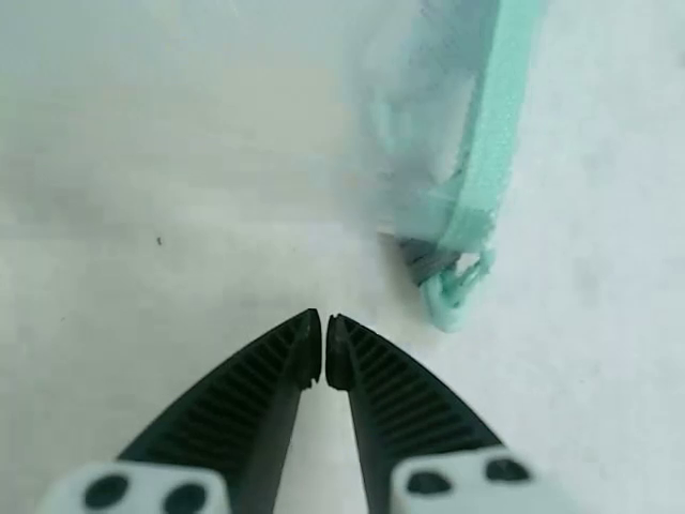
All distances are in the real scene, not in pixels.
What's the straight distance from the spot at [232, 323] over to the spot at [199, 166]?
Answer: around 55 mm
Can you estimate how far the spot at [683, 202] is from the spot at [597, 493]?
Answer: around 114 mm
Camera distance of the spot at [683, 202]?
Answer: around 190 mm
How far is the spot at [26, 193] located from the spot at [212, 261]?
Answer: around 67 mm
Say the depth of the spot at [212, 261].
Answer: around 164 mm
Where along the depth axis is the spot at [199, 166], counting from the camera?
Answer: around 168 mm
